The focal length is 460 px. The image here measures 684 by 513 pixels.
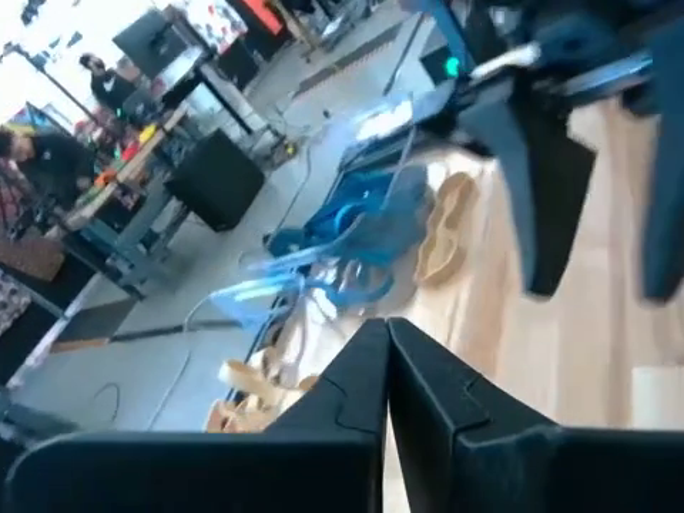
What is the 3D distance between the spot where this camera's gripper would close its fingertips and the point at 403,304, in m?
0.343

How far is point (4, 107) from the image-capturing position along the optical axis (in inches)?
147.98

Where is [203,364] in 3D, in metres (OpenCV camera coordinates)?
(-0.762, 0.590, 2.532)

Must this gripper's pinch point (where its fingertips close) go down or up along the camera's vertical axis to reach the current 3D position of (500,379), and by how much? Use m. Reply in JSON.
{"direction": "down", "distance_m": 0.068}

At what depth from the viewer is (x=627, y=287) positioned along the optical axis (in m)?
0.314

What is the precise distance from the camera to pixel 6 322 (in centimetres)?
421.4

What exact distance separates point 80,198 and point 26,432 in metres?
1.690

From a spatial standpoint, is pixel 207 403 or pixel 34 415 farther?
pixel 34 415

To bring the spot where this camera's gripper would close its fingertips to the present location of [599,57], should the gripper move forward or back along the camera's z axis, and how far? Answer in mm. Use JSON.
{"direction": "forward", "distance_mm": 50}

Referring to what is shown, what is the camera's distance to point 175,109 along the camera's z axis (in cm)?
402.3

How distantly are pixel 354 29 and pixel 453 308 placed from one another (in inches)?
233.66

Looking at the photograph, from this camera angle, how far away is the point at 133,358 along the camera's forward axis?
318.5 centimetres

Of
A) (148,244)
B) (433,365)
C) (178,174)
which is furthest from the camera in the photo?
(148,244)

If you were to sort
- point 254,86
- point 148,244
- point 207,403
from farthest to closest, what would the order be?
1. point 254,86
2. point 148,244
3. point 207,403

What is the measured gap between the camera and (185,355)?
272.2 centimetres

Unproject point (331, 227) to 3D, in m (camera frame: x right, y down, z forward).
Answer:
(-0.012, -0.032, 0.507)

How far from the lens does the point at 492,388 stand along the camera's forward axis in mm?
70

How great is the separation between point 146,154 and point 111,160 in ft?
1.461

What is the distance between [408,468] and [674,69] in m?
0.125

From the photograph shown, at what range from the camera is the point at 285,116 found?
500.5 centimetres

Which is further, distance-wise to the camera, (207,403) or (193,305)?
(193,305)

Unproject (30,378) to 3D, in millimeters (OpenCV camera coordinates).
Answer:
(-3033, 1187, 4479)

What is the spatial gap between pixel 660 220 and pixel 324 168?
11.087 feet

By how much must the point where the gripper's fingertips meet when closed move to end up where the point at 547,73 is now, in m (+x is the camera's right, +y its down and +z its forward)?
(0.068, -0.090, 0.067)

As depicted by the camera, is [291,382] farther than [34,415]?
No

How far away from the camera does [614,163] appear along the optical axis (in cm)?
40.0

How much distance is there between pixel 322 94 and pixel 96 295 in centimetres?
314.1
